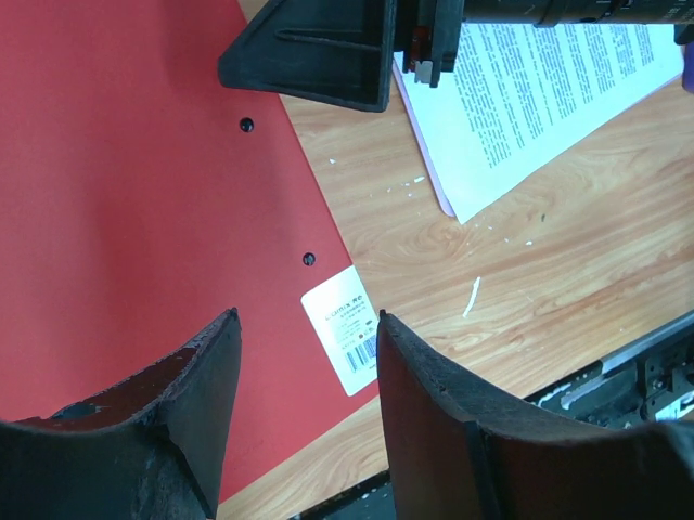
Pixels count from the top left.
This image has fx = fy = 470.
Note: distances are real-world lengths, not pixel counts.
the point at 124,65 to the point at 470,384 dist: 23.9 cm
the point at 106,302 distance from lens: 25.0 cm
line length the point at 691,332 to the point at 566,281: 20.9 cm
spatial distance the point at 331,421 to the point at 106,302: 17.1 cm
